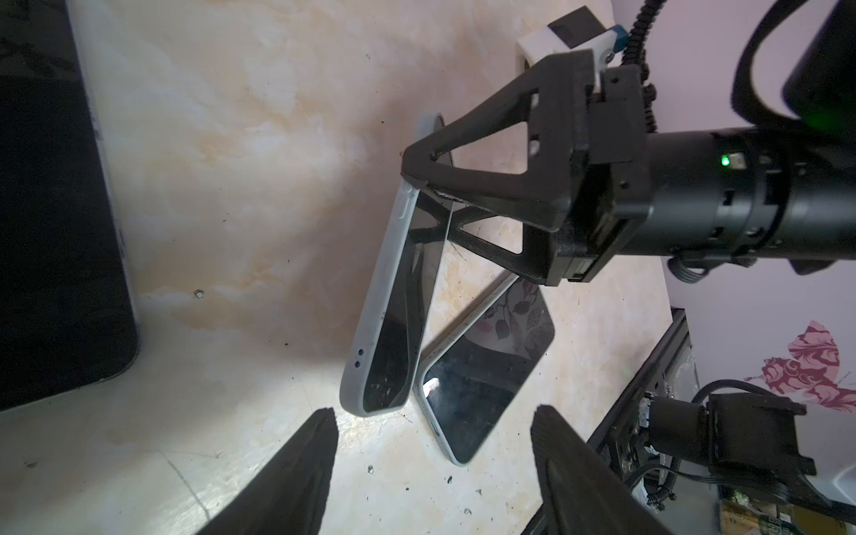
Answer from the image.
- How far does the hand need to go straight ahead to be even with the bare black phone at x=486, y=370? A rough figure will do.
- 4in.
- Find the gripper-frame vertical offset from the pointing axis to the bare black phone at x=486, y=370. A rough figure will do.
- Down by 3in.
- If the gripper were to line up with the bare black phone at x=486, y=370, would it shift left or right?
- Right.
